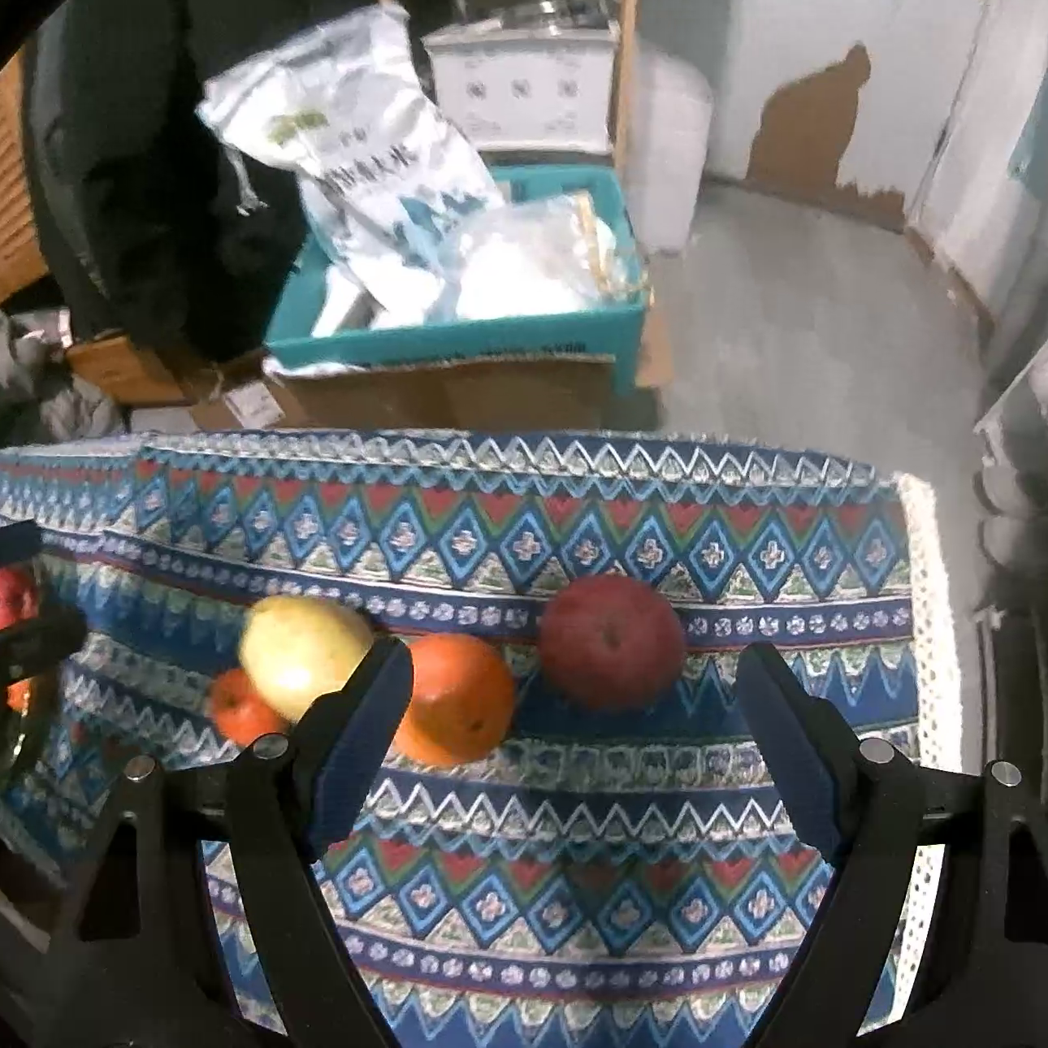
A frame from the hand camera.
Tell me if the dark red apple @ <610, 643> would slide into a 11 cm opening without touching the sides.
yes

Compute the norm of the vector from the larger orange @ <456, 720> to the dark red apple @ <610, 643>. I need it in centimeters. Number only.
7.6

